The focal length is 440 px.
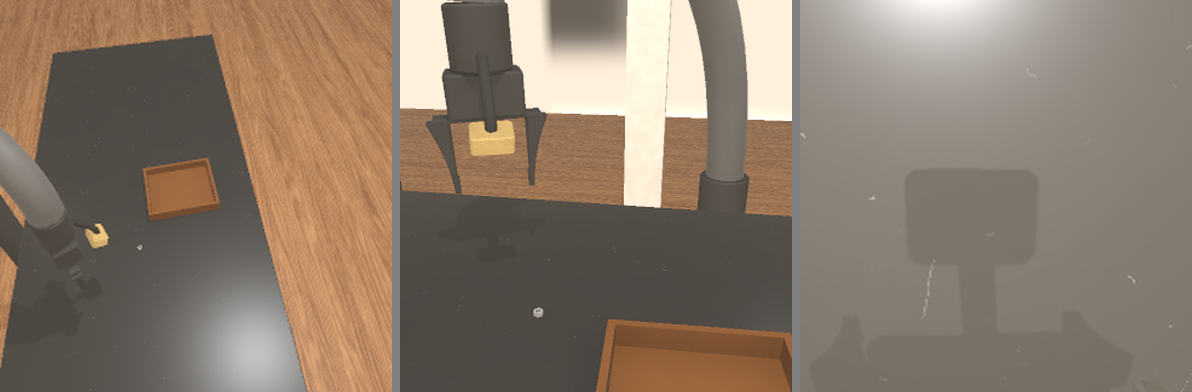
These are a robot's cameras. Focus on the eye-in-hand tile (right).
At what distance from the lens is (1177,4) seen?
157 millimetres

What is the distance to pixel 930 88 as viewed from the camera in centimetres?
15.8

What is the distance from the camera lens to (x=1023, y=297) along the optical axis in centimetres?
18.7

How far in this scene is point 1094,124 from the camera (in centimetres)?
16.8
